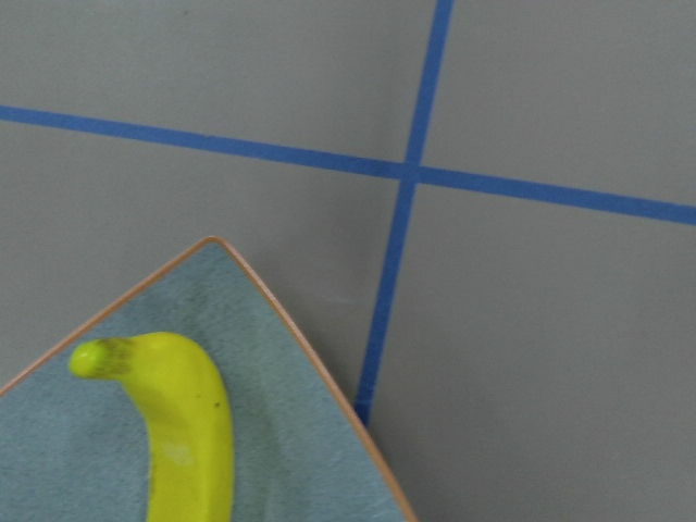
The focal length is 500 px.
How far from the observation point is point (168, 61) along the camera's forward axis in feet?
1.096

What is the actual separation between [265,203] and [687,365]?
25.8cm

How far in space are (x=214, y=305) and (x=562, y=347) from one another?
0.634 ft

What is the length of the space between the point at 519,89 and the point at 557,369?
0.162m

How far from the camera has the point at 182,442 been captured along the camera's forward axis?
24.3cm

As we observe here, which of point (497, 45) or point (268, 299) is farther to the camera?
point (497, 45)

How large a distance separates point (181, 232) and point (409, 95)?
6.61 inches

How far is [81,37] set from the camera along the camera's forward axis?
34.7 centimetres

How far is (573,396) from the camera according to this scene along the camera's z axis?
282 millimetres

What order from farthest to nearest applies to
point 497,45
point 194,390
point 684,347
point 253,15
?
point 253,15 → point 497,45 → point 684,347 → point 194,390

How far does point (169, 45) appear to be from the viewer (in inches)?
13.16

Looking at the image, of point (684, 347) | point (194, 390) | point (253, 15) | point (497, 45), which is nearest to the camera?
point (194, 390)

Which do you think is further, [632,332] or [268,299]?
[632,332]

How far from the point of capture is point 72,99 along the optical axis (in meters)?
0.346

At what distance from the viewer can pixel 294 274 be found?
0.313 meters

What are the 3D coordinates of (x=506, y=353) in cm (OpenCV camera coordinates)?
(9.1, 5.2, 28.9)

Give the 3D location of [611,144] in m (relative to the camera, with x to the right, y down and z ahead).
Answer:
(0.148, -0.067, 0.284)

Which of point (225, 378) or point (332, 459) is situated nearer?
point (332, 459)

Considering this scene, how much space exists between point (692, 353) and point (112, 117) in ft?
1.250

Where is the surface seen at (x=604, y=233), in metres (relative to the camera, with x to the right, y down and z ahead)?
(0.143, -0.017, 0.283)

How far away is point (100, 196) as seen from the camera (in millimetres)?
339

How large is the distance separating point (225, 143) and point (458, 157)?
147 mm

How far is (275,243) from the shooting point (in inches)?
12.43
